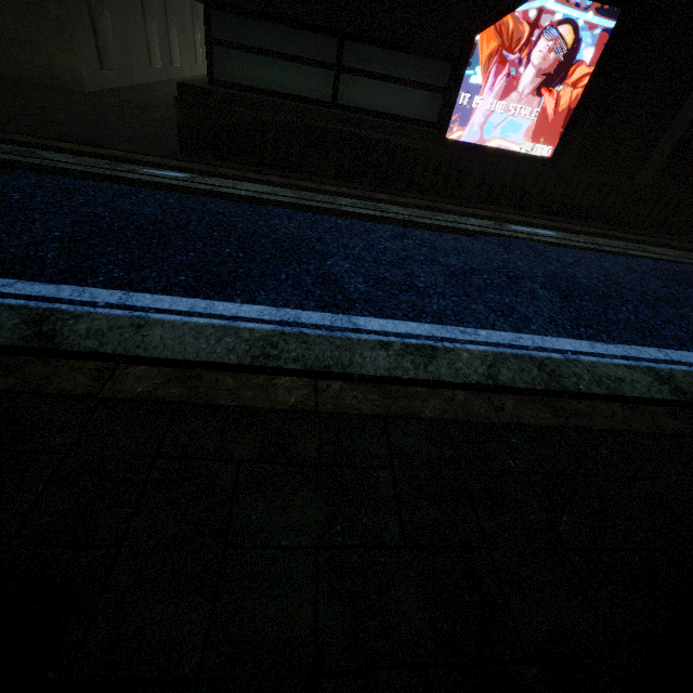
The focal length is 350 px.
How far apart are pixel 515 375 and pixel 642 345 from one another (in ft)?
5.84

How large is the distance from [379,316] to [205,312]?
4.82 feet

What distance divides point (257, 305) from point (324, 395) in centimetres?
113

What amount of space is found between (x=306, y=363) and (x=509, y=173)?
19.4 feet

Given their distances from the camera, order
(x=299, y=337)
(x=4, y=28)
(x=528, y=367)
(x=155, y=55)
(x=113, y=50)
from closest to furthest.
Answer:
(x=299, y=337), (x=528, y=367), (x=4, y=28), (x=113, y=50), (x=155, y=55)

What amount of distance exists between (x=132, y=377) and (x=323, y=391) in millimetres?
1167

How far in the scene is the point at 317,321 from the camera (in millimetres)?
2914

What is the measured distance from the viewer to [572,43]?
17.1 ft

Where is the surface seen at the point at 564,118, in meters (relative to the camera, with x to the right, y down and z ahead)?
(3.66, -3.83, 5.82)

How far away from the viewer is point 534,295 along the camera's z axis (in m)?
4.02

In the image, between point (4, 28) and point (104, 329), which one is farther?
point (4, 28)

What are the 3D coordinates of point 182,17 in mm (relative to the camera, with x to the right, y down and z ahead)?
(-6684, -13389, 14117)

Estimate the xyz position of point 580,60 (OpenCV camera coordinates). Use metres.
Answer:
(3.60, -4.40, 5.33)

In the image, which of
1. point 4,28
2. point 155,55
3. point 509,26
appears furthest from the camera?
point 155,55

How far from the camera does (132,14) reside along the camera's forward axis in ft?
34.3

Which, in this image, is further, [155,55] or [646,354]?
[155,55]

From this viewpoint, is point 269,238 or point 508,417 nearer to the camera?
point 508,417

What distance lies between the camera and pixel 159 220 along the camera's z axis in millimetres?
3889

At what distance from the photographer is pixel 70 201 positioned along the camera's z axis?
387 cm

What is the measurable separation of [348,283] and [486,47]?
4666 millimetres

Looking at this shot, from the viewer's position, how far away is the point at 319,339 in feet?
8.96

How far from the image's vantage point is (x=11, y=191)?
3.83 m

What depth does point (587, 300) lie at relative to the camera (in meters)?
4.14
